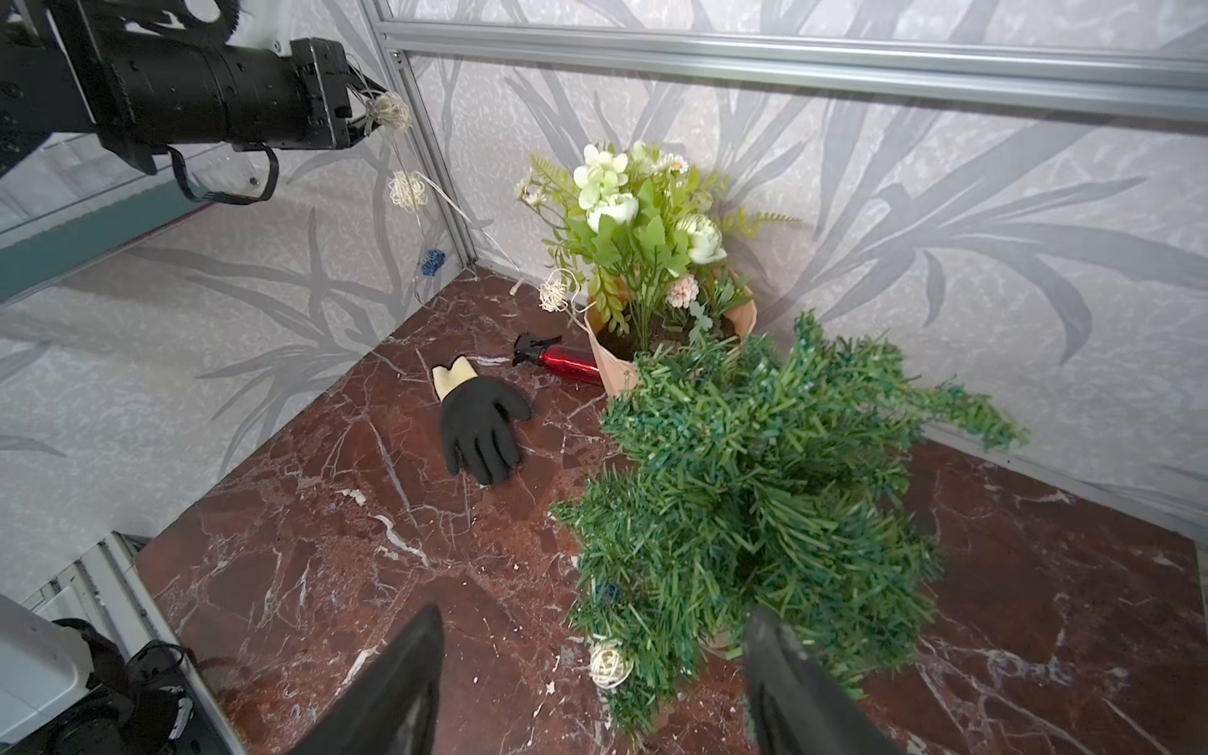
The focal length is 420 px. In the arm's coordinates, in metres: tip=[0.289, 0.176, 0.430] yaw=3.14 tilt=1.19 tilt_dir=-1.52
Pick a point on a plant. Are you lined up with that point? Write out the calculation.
Plant: pixel (626, 216)
Where the gripper would land if it went straight down: (647, 748)
Offset right in the picture ≈ 0.018 m, ignoring height (the point only appears left of the landing spot because of the viewpoint)
Offset up in the picture ≈ 0.360 m
Picture right, in the arm's axes = (cos(yaw), sin(yaw)) = (cos(3.14), sin(3.14)) = (-1.000, 0.002)
Picture up, in the arm's axes = (-sin(yaw), cos(yaw)) = (-0.002, -1.000)
Move = offset right × picture right + offset up × picture up = 0.018 × (-1.000, 0.002) + 0.360 × (-0.002, -1.000) = (-0.019, -0.360) m
Target = tip + move = (0.289, 0.176) + (-0.019, -0.360) = (0.270, -0.184) m
Length of the move = √((-0.019)² + (-0.360)²) = 0.361 m
Lined up (within 0.02 m)? 0.361 ≥ 0.02, so no
